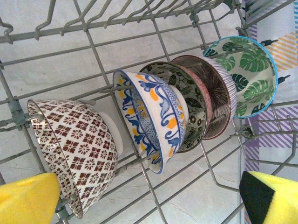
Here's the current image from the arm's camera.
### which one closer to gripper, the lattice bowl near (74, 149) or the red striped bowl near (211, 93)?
lattice bowl

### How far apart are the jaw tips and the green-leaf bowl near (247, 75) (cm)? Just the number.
27.9

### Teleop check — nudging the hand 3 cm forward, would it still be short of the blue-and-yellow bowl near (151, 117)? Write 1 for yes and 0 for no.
1

